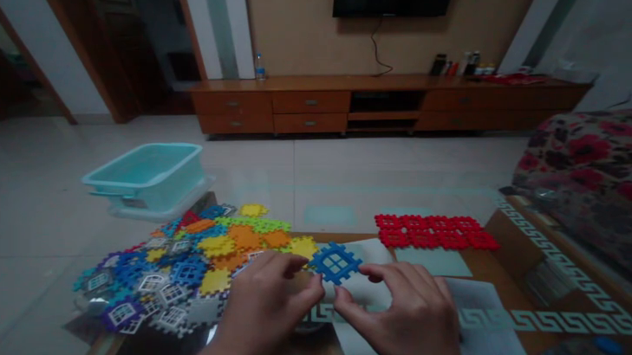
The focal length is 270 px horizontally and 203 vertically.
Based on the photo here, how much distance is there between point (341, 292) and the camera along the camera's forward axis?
0.302m

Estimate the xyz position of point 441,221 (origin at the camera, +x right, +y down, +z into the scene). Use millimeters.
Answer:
(275, 128, 613)

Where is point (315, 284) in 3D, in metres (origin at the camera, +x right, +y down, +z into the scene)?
(-0.002, 0.158, 0.303)

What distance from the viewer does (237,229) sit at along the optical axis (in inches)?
21.94

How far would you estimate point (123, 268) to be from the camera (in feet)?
1.524

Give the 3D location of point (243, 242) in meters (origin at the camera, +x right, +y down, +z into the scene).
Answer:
(-0.143, 0.168, 0.519)

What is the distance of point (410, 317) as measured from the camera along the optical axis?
9.65 inches

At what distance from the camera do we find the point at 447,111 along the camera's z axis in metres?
1.890

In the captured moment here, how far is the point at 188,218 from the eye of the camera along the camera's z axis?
0.608 meters

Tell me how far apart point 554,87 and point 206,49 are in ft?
7.709

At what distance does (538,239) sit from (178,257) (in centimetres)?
71.4

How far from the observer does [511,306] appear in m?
0.813

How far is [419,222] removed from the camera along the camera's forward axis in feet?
1.982

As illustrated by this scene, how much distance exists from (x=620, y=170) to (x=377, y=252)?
0.858 meters

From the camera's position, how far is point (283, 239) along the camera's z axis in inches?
21.26

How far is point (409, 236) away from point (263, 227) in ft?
1.000

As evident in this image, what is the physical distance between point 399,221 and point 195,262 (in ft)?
1.399

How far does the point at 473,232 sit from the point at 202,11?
2.123m
